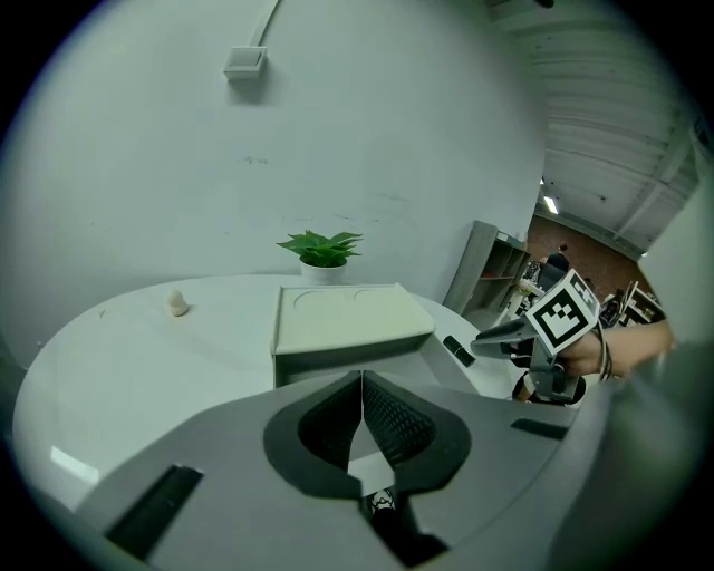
farther from camera (the surface at 350,214 vs the surface at 343,384) = the surface at 350,214
the surface at 316,153 or the surface at 453,262 farther away = the surface at 453,262
distance to the surface at 453,301 minus distance to the surface at 356,389 = 78.3 cm
the surface at 351,132 distance from lens = 36.9 cm
3D distance between the surface at 453,301 and the surface at 453,262 = 22.7 cm
